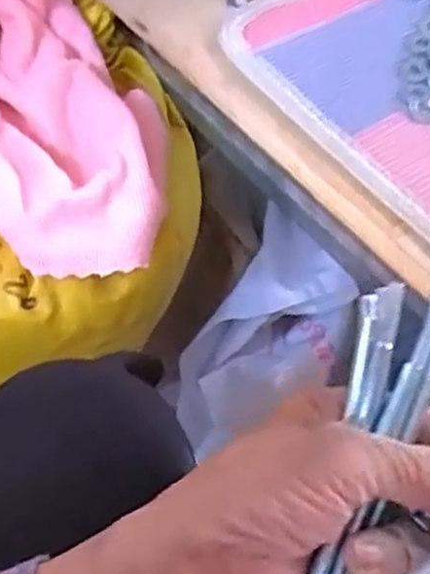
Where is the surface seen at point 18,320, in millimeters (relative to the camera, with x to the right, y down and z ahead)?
(-120, 21, 462)

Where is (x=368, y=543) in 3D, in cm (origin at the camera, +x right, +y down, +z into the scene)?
(5.3, 8.9, 26.6)

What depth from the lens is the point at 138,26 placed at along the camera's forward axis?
0.488 m

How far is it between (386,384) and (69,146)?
278mm

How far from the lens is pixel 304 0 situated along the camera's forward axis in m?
0.491

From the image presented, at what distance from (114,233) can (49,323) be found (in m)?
0.073

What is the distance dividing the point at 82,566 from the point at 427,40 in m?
0.372

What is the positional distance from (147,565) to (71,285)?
0.765 ft

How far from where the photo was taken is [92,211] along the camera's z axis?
44.7cm

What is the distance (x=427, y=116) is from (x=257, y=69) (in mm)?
100

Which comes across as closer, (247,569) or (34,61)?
(247,569)

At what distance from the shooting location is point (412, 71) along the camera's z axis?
1.505 ft

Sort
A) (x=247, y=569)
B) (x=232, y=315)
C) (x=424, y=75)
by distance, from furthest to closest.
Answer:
(x=232, y=315) → (x=424, y=75) → (x=247, y=569)

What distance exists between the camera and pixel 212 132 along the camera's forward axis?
21.70 inches

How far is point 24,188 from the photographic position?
0.452 meters

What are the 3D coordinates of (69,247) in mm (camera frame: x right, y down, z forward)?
(-86, -23, 446)

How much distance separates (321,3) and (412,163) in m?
0.145

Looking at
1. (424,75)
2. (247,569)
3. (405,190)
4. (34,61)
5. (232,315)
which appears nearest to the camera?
(247,569)

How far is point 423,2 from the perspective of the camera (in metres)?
0.509

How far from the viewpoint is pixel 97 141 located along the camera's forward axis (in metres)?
0.472

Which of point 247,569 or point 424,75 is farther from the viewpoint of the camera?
point 424,75

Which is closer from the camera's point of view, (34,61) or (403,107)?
(403,107)

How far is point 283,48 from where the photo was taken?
1.511ft
